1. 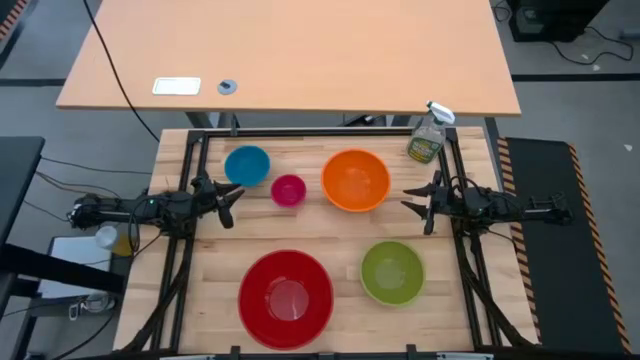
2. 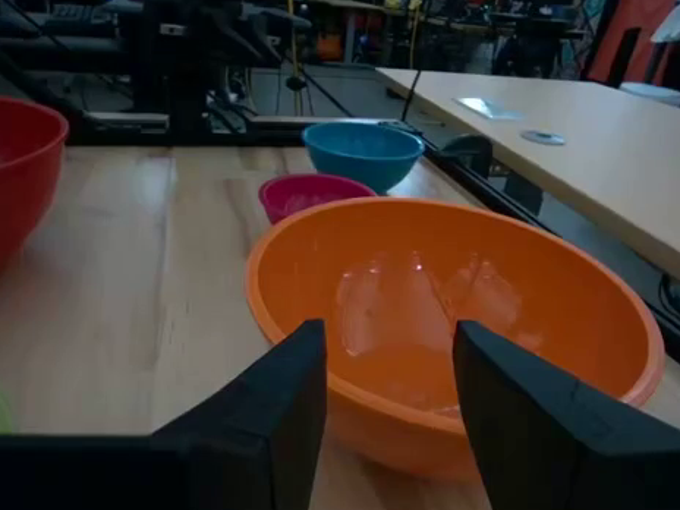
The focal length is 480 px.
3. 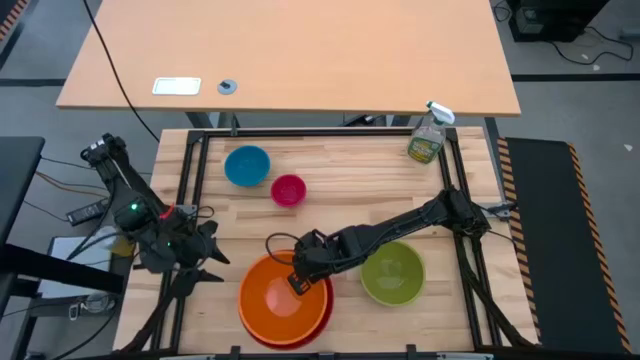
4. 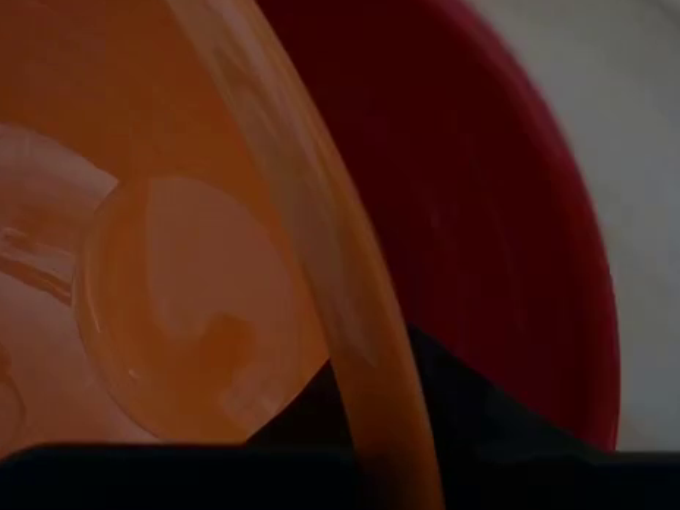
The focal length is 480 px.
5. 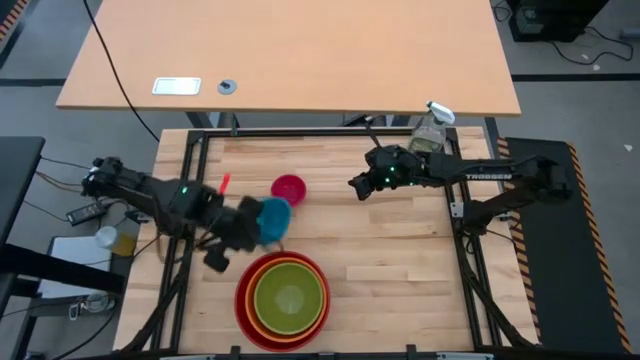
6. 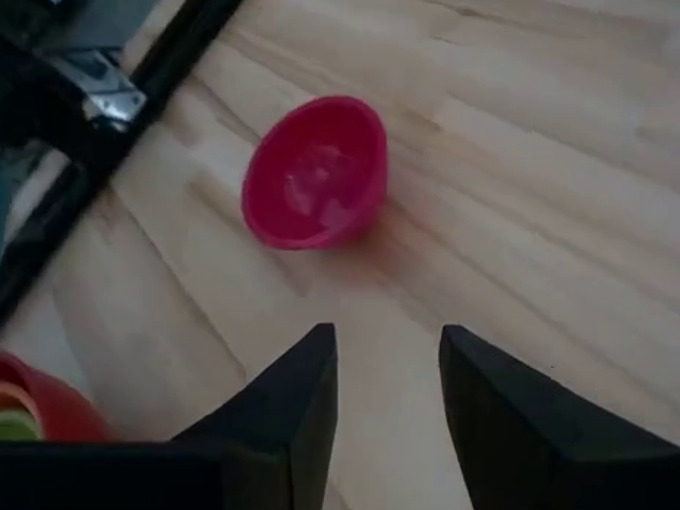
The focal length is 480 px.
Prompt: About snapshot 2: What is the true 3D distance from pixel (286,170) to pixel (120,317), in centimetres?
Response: 35.7

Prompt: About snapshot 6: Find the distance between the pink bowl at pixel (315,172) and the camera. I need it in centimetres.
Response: 35.9

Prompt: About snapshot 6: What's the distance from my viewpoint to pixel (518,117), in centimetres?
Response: 31.1

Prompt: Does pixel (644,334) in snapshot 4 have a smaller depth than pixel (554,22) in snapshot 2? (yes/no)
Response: yes

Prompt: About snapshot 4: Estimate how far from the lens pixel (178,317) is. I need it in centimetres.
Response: 15.6

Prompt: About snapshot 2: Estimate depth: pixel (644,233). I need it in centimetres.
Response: 48.8

